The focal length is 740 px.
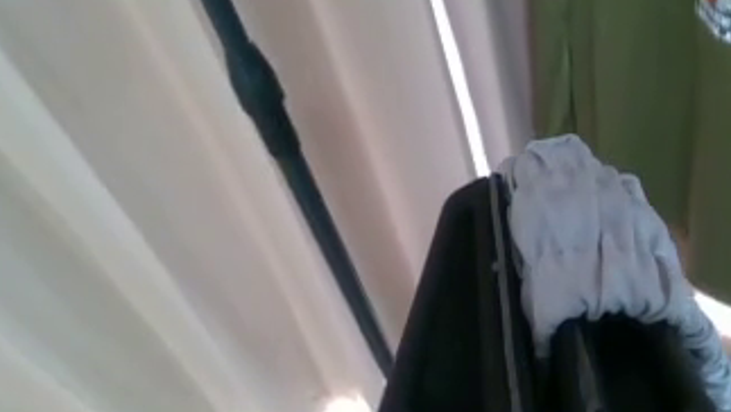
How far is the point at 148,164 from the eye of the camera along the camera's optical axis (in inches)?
33.57

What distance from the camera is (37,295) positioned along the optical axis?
3.287ft

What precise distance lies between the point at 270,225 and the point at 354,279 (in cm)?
27.9

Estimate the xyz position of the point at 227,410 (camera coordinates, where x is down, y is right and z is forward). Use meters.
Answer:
(0.346, -0.231, 1.257)

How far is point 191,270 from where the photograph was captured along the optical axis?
3.154 feet

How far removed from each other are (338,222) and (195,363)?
1.168 feet

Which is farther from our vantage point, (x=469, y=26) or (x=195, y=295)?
(x=195, y=295)

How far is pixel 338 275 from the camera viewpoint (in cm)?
71.2

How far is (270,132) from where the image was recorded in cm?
58.6

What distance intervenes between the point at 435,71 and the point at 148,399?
0.737m

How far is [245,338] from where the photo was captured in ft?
3.530

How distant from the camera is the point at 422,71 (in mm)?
776

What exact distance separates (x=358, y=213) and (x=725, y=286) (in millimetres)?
457

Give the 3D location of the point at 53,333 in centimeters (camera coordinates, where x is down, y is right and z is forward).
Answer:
(17.6, -41.9, 104.4)

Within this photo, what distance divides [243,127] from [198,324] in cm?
32.4

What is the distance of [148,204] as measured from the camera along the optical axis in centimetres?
87.7

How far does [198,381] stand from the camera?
1208 millimetres

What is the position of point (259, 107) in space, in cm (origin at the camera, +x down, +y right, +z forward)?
(-7.2, -7.9, 56.8)

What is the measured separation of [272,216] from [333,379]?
0.398m
